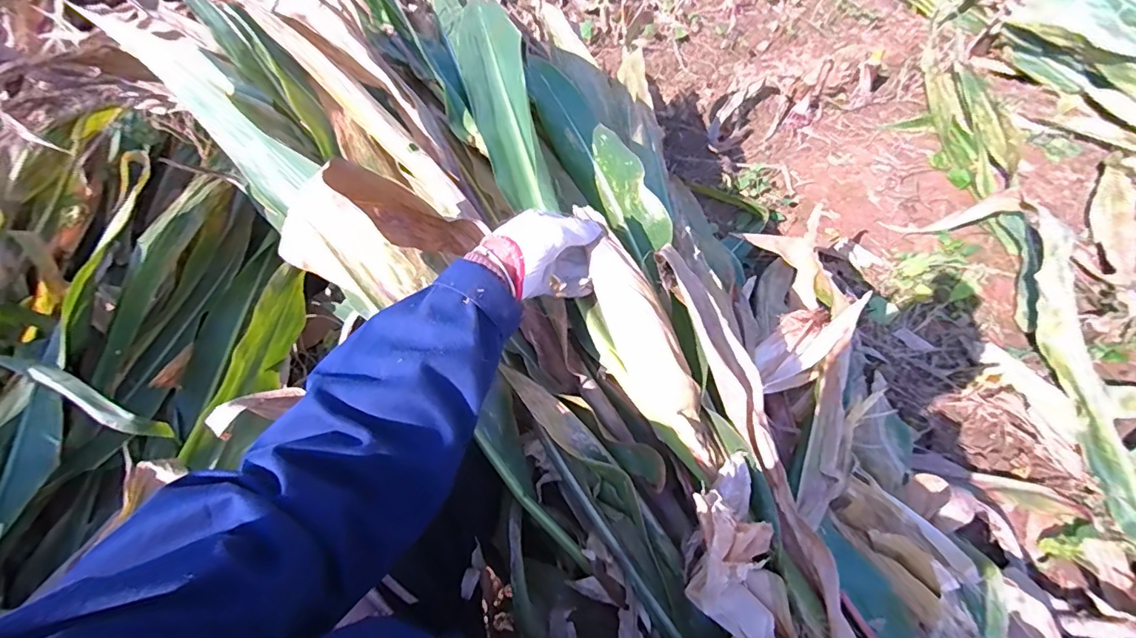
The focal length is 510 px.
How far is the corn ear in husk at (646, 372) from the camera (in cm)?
52.0
